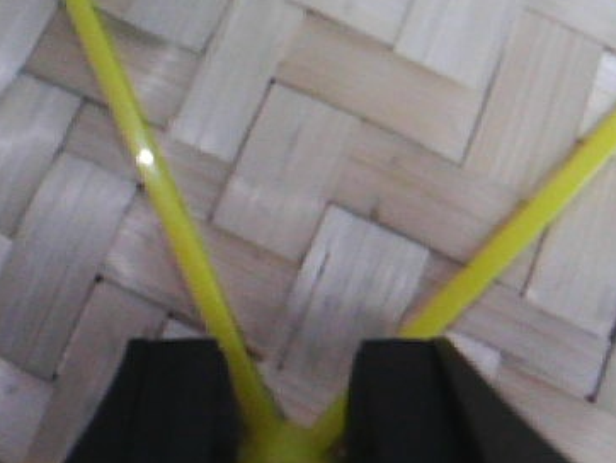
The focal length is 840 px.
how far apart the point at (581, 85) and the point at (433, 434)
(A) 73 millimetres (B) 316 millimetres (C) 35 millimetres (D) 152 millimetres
A
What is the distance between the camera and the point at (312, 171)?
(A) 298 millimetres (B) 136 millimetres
B
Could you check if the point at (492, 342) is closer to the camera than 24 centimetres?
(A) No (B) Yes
B
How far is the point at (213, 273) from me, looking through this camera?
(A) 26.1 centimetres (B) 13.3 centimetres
B
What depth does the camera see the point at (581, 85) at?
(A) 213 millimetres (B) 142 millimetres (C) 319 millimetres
B
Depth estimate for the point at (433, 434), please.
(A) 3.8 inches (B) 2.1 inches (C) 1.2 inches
A
